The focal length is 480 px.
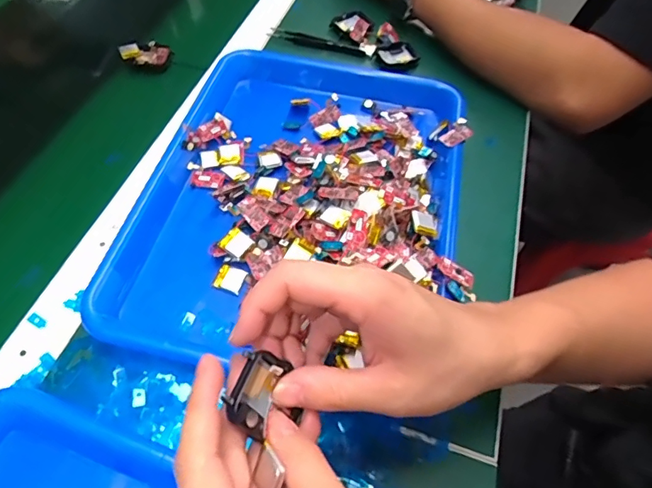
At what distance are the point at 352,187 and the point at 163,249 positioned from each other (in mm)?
161

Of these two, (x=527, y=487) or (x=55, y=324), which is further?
(x=527, y=487)

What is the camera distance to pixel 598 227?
75.9 cm

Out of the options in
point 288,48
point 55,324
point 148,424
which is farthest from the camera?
point 288,48

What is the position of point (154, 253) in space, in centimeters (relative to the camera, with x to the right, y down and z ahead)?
(-13.8, 0.7, 38.0)

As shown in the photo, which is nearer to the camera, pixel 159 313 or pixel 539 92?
pixel 159 313

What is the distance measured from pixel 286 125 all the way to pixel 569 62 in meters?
0.28

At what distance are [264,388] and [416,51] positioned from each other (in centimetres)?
43.8

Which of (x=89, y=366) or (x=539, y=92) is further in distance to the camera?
(x=539, y=92)

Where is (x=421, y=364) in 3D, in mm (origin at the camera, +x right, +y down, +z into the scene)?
(45, 57, 233)

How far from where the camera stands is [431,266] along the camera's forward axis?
36.0cm

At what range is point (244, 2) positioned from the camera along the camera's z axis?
1.13 meters

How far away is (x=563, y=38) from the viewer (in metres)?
0.46

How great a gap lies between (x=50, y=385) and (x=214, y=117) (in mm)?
262

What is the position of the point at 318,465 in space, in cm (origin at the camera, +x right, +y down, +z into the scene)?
(-0.4, 9.8, 21.7)

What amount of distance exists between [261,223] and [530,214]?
1.644 feet

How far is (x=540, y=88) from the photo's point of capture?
491 millimetres

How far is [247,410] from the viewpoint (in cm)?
22.4

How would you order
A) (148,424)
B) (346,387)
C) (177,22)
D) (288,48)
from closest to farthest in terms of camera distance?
(346,387)
(148,424)
(288,48)
(177,22)

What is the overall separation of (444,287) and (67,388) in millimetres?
268

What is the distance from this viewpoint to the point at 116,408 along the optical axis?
31.2cm

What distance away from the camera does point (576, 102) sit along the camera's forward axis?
474mm

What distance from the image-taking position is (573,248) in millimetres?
785
